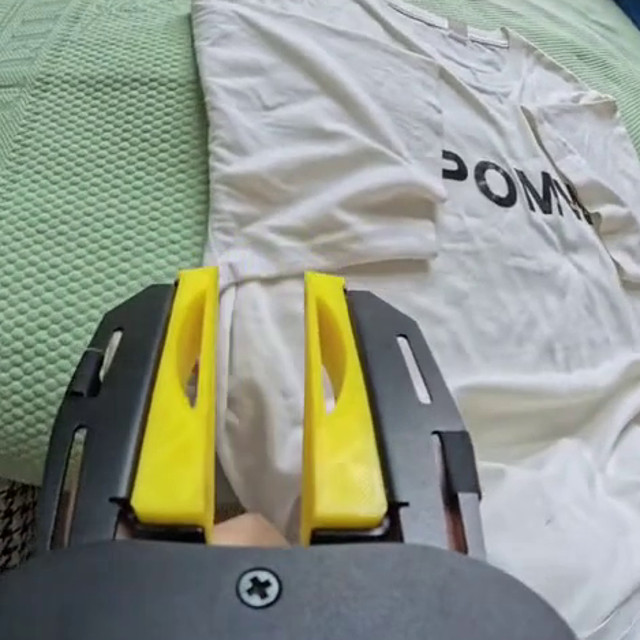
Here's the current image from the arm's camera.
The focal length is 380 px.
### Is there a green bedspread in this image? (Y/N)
Y

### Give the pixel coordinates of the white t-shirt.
(x=479, y=274)

